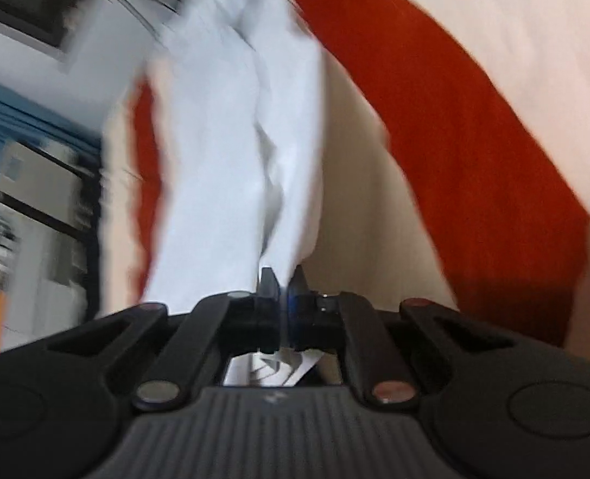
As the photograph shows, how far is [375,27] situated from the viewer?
30.2 cm

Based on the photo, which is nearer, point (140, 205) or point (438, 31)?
point (438, 31)

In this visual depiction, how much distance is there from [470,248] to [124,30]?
189.9 centimetres

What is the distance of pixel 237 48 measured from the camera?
448 mm

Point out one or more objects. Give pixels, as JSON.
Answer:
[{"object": "garment", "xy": [238, 148]}]

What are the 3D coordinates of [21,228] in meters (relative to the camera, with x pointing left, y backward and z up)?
(1.133, -1.399, 0.007)

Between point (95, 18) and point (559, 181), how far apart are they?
1.956 m

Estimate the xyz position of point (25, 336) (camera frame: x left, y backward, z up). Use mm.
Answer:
(947, -1181, -383)

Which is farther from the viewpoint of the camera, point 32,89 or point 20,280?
point 32,89

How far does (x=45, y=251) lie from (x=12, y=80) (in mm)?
978

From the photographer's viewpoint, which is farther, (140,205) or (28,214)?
(28,214)

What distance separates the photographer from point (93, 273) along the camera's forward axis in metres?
0.619

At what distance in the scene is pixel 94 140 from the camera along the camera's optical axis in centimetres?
194.7

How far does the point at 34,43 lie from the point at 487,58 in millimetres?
2068

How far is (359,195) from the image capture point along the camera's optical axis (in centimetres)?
26.9

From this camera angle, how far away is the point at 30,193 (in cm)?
131.6

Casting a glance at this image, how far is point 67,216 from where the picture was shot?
4.660ft

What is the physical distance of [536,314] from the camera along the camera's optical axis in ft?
0.563
